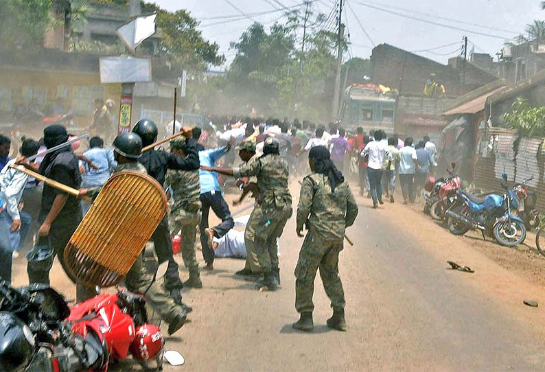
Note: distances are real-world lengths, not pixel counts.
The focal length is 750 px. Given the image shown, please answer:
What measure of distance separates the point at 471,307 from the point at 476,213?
6.69m

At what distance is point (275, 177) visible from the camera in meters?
8.30

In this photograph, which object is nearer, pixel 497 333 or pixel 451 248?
pixel 497 333

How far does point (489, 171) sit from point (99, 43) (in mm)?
26479

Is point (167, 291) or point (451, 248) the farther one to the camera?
point (451, 248)

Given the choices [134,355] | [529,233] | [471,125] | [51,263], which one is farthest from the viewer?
[471,125]

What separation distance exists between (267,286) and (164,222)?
8.29ft

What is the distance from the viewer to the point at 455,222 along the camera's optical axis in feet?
49.0

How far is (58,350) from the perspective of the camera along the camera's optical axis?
4.29 meters

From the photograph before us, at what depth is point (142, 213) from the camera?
5301mm

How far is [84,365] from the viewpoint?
4.54 metres

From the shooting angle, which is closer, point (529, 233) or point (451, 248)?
point (451, 248)

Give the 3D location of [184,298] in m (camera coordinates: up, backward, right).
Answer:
(-1.17, -7.78, -0.91)

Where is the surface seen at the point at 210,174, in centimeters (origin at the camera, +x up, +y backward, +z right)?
(14, -898, -74)

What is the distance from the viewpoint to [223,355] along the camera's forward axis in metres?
5.95

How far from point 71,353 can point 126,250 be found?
3.53ft

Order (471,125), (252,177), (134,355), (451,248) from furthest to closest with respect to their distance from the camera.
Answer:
(471,125) → (451,248) → (252,177) → (134,355)

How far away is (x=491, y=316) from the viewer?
25.6ft

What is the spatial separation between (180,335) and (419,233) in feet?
27.9

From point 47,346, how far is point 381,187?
48.7ft

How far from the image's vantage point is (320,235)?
6762 mm

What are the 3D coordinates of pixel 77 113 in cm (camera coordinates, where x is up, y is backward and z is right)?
(304, -3155, -820)

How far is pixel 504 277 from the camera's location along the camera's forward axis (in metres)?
10.4
